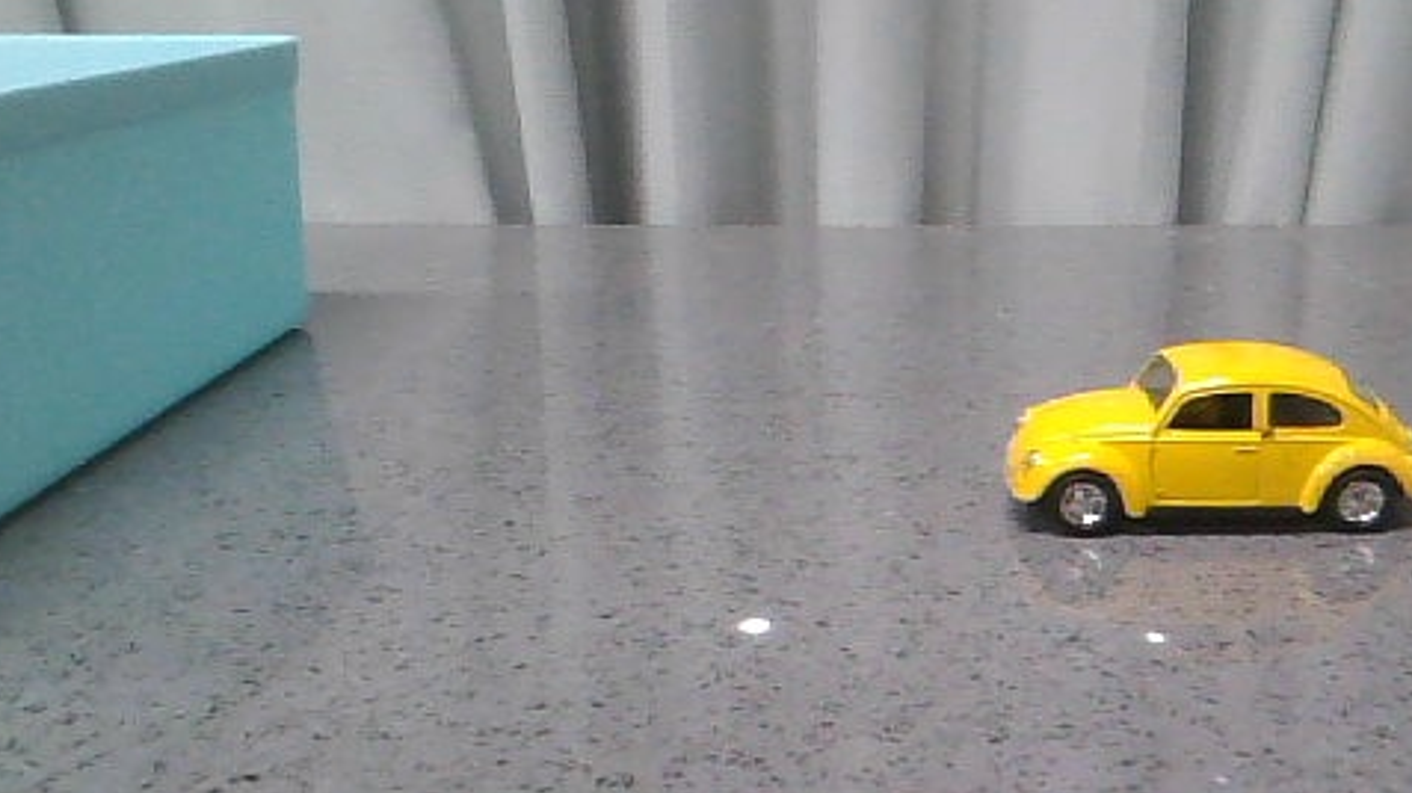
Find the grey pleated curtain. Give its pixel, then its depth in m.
(472, 63), 0.789 m
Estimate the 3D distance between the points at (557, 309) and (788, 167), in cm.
16.8
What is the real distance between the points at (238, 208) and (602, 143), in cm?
39.1
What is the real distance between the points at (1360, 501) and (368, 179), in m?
0.575
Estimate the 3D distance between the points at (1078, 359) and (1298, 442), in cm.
43.4
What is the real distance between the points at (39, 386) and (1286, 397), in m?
0.313
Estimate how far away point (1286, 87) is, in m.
0.727
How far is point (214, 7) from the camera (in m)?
0.729
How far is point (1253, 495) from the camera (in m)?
0.356
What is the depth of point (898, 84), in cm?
73.0
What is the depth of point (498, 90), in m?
0.796
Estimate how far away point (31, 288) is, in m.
0.365
